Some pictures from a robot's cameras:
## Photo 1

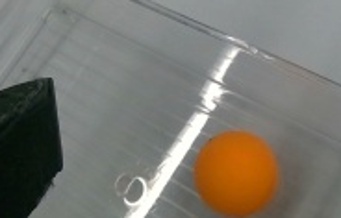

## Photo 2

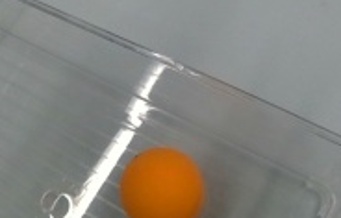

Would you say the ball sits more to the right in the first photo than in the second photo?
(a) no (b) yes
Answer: b
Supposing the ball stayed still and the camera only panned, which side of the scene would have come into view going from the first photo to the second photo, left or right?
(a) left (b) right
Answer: b
